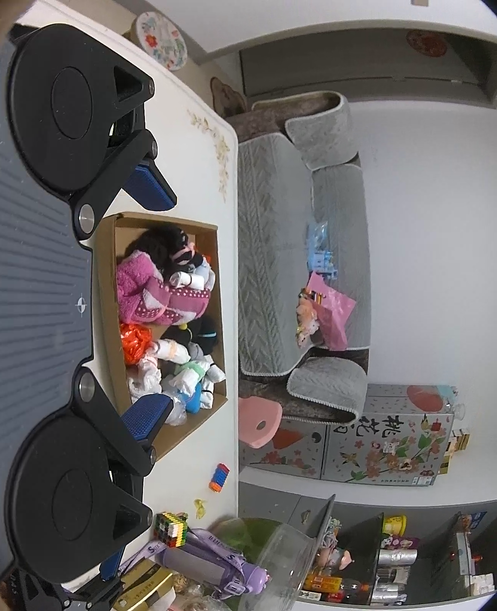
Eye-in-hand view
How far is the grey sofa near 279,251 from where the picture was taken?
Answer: 4.1 ft
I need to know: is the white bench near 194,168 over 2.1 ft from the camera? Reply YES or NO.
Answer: NO
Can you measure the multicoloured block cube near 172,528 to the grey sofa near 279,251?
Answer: 3.7 ft
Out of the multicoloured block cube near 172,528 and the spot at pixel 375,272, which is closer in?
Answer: the multicoloured block cube near 172,528
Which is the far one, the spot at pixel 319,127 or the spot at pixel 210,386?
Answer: the spot at pixel 319,127
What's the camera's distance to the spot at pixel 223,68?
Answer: 5.0 ft
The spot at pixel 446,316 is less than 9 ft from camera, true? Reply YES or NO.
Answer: YES
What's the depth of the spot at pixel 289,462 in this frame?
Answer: 4.9 ft
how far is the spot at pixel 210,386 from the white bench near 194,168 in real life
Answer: 1.4 ft
